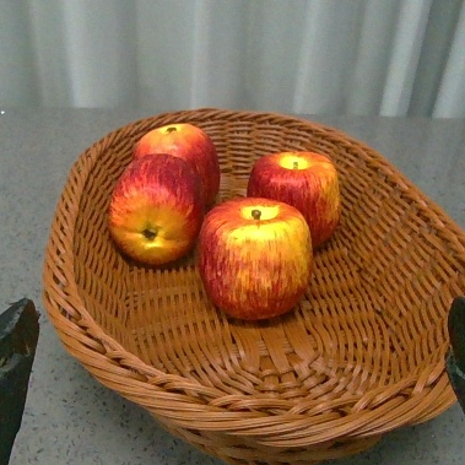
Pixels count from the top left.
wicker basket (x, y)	(x=388, y=331)
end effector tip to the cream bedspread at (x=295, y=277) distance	not in frame
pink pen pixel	not found
